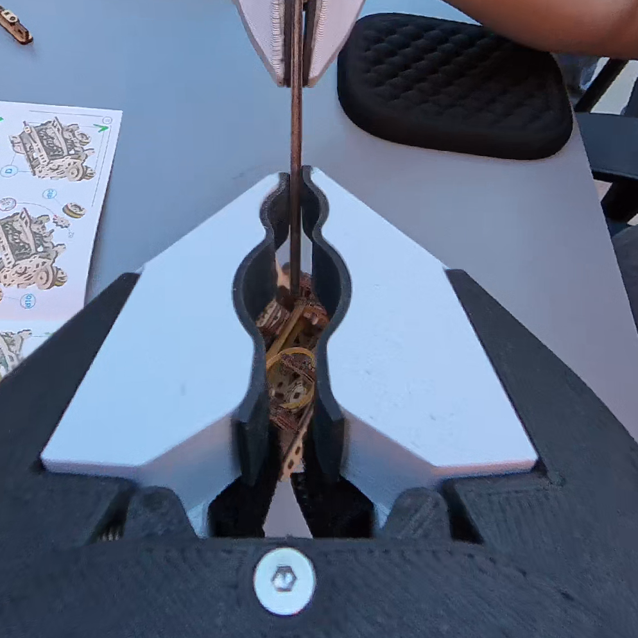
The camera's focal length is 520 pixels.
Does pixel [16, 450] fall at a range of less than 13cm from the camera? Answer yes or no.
yes
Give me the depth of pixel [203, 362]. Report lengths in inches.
The camera is 3.2in from pixel [203, 362].
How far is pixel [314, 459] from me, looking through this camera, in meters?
0.281m.
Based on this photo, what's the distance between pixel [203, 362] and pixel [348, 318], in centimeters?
Roughly 2.5cm.
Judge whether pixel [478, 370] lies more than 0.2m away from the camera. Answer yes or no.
no
